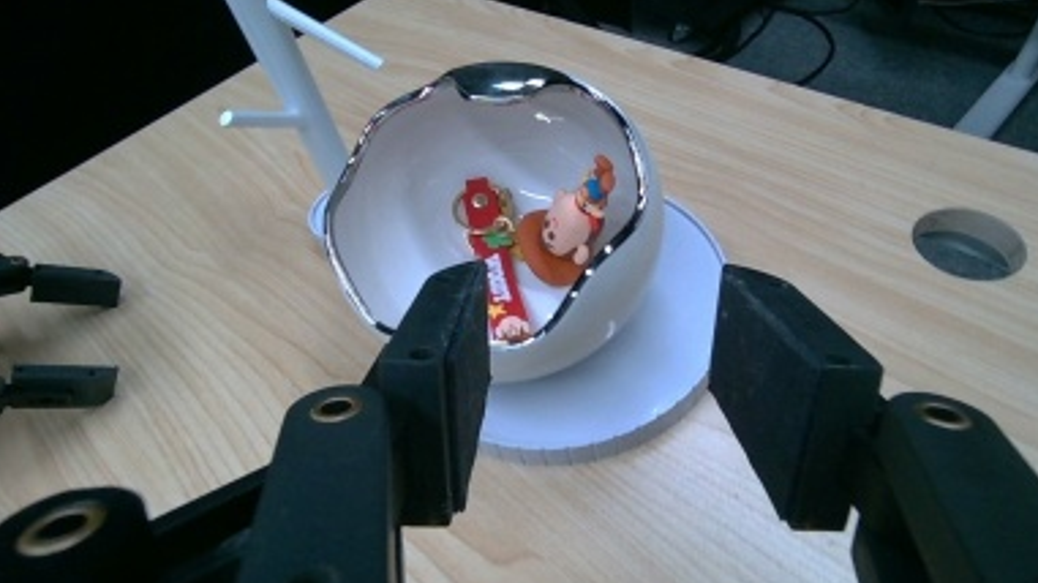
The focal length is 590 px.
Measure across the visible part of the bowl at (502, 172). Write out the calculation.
Actual size ≈ 13.7 cm
Edges: (352, 154), (649, 278)
Apparent size = √((649 - 352)² + (278 - 154)²) = 322 px
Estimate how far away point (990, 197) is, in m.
0.312
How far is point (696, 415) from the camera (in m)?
0.257
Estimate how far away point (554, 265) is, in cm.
27.8
